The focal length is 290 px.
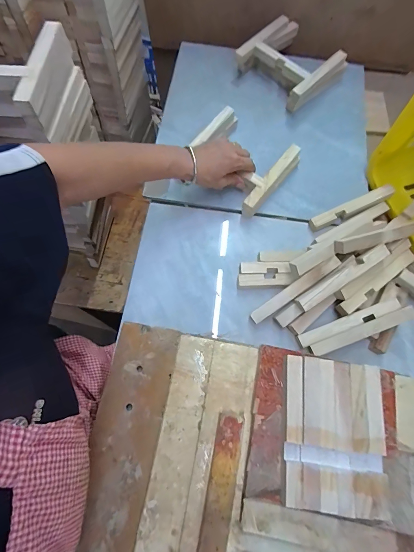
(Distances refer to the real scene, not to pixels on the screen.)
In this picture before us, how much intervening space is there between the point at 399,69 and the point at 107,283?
85.2 centimetres

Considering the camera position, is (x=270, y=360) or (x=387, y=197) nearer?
(x=270, y=360)

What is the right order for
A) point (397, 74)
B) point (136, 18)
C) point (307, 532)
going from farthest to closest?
point (397, 74)
point (136, 18)
point (307, 532)

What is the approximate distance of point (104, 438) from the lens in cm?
36.4

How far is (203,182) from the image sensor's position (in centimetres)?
45.5

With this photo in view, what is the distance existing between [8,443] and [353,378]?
0.336m

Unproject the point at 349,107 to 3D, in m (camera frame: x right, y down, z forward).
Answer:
(0.290, -0.343, 0.594)

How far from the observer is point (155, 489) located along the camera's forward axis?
1.068ft

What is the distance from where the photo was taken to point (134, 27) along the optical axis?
54.5 centimetres

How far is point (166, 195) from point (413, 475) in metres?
0.511

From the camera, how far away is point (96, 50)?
0.531m

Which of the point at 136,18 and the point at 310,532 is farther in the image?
the point at 136,18

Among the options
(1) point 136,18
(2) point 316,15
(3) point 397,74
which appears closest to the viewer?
(1) point 136,18

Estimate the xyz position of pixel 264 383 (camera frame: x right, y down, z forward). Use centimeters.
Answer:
(7.0, 13.1, 35.4)

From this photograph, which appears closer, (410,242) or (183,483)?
(183,483)

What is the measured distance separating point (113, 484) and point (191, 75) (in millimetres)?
712

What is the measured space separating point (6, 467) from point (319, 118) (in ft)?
2.252

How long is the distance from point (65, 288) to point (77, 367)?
0.349 metres

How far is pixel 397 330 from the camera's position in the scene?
1.444ft

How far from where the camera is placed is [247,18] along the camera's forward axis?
2.149 ft

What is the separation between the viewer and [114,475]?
0.349m

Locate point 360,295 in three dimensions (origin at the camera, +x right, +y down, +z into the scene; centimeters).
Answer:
(22.2, 2.8, 42.1)

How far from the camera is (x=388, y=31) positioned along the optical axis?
2.022 ft
